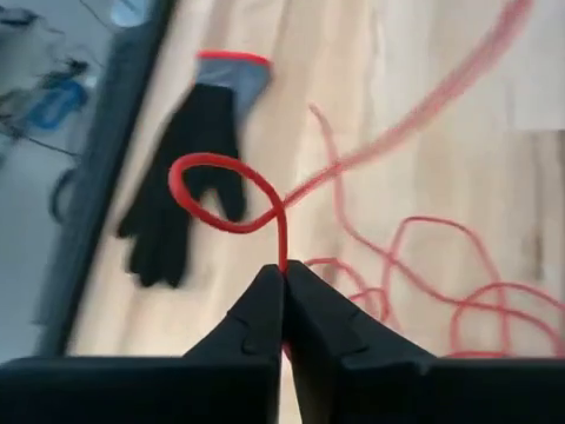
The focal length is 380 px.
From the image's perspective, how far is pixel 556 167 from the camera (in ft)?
0.799

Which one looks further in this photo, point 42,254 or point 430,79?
point 42,254

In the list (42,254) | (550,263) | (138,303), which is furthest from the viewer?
(42,254)

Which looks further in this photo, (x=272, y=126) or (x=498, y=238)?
(x=272, y=126)

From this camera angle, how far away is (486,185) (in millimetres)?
253

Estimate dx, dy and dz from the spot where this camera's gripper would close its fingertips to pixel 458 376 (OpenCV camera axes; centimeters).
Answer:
(1.6, -0.5, -7.4)

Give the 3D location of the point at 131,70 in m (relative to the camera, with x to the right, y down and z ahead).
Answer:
(-0.163, -0.153, 0.398)

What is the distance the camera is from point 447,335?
23.3 centimetres

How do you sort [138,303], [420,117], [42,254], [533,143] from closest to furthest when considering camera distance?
[533,143] < [420,117] < [138,303] < [42,254]

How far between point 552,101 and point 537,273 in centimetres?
11.2

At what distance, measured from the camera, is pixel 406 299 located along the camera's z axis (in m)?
0.247

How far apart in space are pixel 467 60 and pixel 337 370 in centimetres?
28.8

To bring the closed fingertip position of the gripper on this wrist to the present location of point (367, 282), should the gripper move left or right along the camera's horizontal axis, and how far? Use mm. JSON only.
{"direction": "right", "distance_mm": 55}

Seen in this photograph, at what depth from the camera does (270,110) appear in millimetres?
333

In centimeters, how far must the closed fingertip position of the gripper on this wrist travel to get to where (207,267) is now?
20.5

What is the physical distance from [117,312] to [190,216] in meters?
0.107

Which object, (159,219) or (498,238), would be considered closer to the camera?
(498,238)

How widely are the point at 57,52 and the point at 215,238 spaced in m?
2.060

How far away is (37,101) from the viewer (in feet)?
5.817

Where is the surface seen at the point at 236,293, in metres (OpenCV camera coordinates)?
(-0.036, 0.062, 0.288)

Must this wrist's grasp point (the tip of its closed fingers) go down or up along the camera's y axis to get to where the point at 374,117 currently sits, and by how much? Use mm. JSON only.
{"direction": "up", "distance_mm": 92}

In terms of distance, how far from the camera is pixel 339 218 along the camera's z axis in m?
0.280

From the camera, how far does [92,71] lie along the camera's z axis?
1683 millimetres

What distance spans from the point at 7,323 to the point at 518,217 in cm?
176.2

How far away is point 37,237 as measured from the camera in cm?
149.4

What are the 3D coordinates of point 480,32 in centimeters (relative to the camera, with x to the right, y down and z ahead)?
(14.3, -13.0, 28.8)

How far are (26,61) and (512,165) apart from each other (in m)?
2.394
